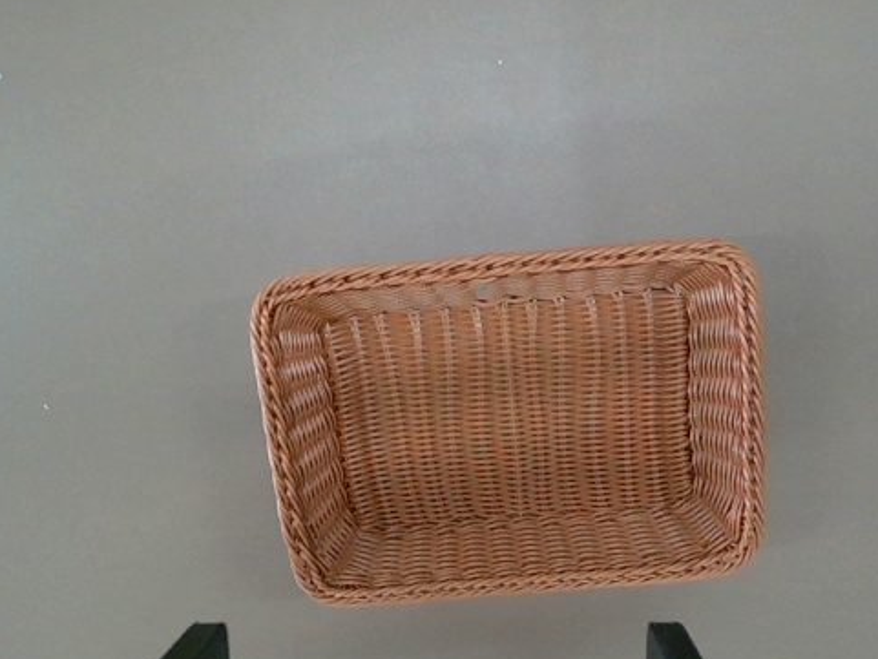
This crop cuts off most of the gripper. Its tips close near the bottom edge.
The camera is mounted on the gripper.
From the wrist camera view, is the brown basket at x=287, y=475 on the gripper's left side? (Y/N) Y
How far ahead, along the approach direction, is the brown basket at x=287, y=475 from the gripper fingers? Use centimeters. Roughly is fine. Close to 33 cm.
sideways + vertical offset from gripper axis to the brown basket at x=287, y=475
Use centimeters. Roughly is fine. Shift 13 cm to the left and 4 cm down.
